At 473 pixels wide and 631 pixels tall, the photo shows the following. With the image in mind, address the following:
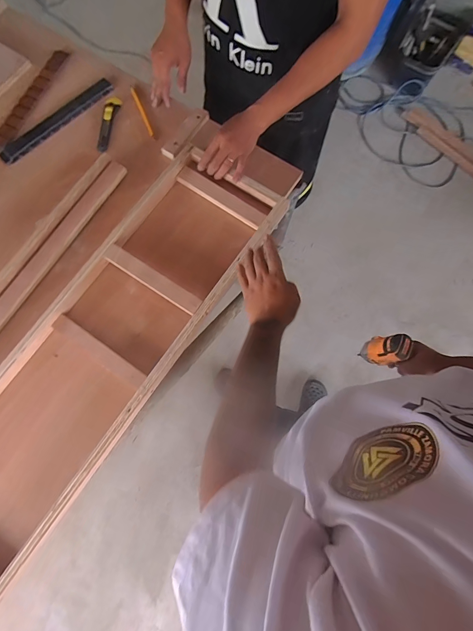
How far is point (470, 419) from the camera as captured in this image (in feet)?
0.79

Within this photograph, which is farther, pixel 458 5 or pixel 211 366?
pixel 458 5

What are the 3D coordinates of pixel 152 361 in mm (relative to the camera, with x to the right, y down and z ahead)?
(-163, 90, 638)

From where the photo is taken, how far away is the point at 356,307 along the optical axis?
5.196ft

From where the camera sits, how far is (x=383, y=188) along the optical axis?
169.4 centimetres

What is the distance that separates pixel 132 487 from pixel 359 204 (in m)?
1.71

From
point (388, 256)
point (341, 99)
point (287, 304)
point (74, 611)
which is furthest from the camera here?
point (341, 99)

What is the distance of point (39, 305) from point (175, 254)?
0.993ft

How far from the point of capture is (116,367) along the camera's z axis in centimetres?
62.0

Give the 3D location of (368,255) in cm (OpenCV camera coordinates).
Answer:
(65.6, -29.8, 163.8)

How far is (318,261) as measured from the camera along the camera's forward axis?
1.59m

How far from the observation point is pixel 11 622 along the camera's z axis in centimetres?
121.6

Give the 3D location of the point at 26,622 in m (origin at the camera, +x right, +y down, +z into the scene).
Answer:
(-0.794, 1.159, 1.240)

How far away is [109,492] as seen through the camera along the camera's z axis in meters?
1.40

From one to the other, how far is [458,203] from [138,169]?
1712mm

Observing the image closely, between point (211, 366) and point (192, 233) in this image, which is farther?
point (211, 366)

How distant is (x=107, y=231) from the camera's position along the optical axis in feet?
2.36

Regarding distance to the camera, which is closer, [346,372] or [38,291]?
[38,291]

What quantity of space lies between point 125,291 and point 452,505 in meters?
0.62

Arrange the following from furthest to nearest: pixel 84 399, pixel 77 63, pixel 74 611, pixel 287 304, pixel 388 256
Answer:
pixel 388 256, pixel 74 611, pixel 77 63, pixel 84 399, pixel 287 304

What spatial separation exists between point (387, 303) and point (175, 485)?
1275 millimetres

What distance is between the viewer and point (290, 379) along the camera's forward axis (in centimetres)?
153.9

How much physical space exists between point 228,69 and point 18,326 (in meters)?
0.73
